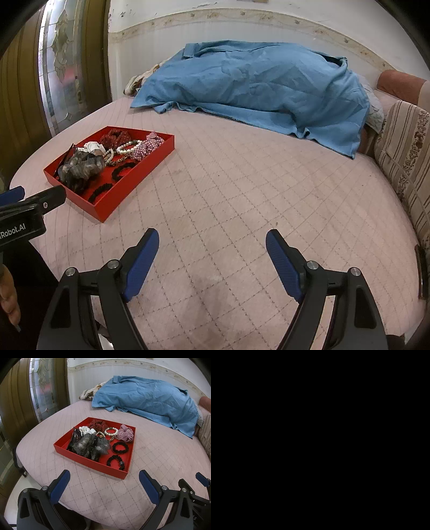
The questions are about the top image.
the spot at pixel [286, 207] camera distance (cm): 25.5
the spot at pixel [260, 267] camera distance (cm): 17.5
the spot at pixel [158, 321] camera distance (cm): 12.0
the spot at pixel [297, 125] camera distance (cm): 52.8
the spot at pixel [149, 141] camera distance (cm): 32.0
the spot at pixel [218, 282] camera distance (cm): 15.9
